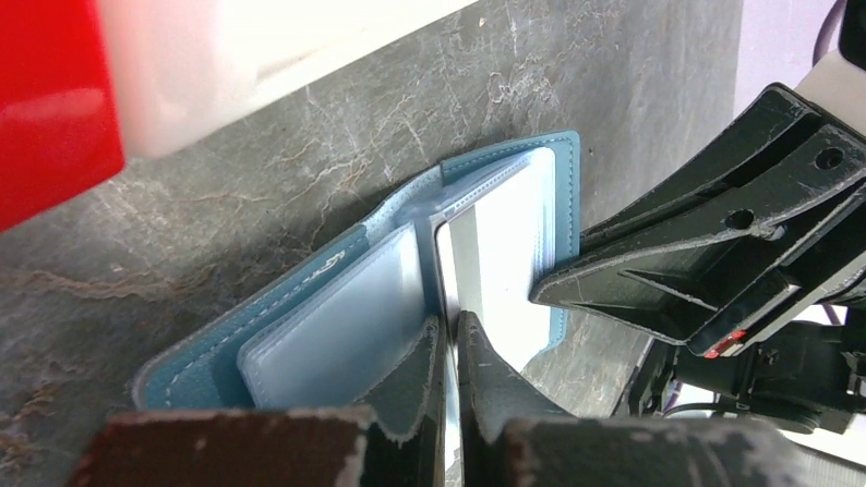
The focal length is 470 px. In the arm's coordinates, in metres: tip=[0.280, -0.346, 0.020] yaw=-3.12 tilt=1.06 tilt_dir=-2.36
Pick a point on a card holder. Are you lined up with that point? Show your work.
Card holder: pixel (190, 378)
Where the gripper would land if lowered vertically: (424, 313)
Gap right in the picture ≈ -0.076 m
Gap up in the picture ≈ 0.010 m (measured in the arm's xy plane; from this camera angle, the point appears below the landing spot)
Picture right, in the arm's axes = (cos(yaw), sin(yaw)) = (cos(-3.12), sin(-3.12)) = (-1.000, -0.022)
Picture up, in the arm's axes = (-sin(yaw), cos(yaw)) = (0.022, -1.000)
Move = gap right · picture right + gap up · picture up = -0.076 · (-1.000, -0.022) + 0.010 · (0.022, -1.000) = (0.076, -0.008) m
New position = tip + move = (0.280, -0.346) + (0.076, -0.008) = (0.356, -0.354) m
Length of the move = √(0.076² + (-0.008)²) = 0.076 m
Lined up (within 0.02 m)? 0.076 ≥ 0.02, so no
